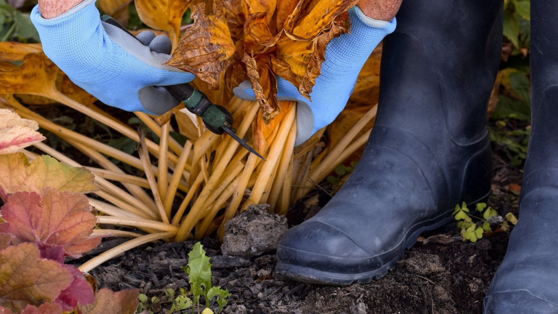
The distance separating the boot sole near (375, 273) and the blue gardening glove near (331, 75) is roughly 7.7 inches.
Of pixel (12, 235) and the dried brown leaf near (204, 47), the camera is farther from the dried brown leaf near (204, 47).
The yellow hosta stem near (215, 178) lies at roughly 32.1 inches from the camera.
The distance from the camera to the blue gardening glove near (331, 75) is 29.7 inches.
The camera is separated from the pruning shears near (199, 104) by 29.8 inches.
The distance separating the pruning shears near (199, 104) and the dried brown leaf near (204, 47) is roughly 3.3 inches.
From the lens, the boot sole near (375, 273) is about 29.2 inches away.
